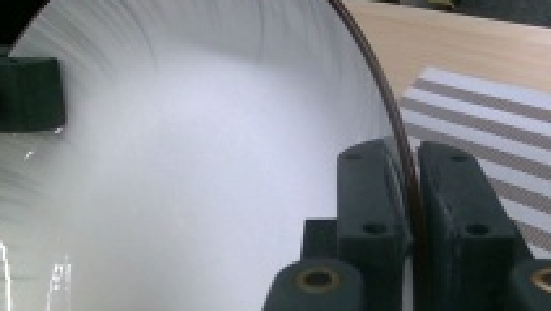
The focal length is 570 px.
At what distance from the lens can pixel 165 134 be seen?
0.19 metres

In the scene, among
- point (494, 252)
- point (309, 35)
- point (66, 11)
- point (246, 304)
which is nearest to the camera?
point (494, 252)

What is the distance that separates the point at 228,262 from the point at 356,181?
0.09 metres

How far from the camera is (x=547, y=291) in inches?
2.50

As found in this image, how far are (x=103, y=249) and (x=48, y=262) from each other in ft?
0.07

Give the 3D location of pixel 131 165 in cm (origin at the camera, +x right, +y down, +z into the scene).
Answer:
(-4.6, 0.3, 19.3)

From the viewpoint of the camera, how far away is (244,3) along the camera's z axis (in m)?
0.16

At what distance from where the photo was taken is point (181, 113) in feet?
0.60

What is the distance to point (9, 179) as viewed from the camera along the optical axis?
20.8cm

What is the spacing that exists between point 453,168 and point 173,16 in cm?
11.1

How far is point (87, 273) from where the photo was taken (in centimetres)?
19.6

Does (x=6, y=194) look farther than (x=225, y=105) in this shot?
Yes

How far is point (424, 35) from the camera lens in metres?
0.47

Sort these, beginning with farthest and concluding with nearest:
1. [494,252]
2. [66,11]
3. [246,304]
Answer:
[66,11], [246,304], [494,252]

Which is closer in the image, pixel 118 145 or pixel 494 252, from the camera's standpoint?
pixel 494 252

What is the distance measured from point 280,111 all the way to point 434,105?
0.27m

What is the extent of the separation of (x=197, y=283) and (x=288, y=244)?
3.5 centimetres

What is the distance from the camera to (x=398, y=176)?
95 millimetres

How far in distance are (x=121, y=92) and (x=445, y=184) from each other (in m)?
0.13

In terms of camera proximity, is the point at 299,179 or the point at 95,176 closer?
the point at 299,179

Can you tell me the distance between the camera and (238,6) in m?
0.16

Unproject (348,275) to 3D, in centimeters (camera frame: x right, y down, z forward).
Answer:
(0.9, 1.5, 6.9)

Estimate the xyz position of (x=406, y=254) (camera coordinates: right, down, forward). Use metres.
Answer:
(0.019, 0.014, 0.081)
